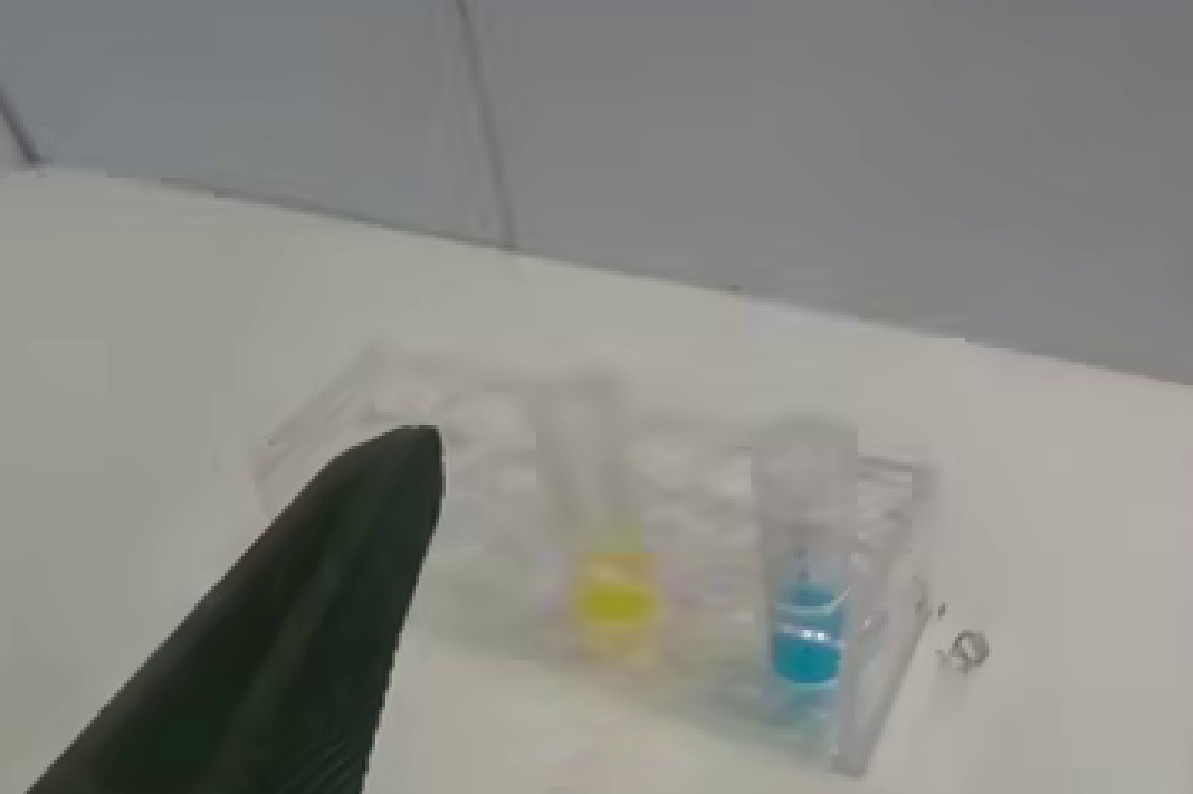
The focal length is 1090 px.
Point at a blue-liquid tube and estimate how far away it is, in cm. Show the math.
Pixel: (822, 584)
Opposite edges: (765, 566), (849, 566)
Size in the image = 849 - 765 = 84 px
True size ≈ 2.7 cm
Distance = focal length * true size / size in the image = 1090 * 2.7 / 84 = 35.0 cm
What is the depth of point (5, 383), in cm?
56.2
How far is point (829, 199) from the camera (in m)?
0.517
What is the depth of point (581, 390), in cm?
52.8
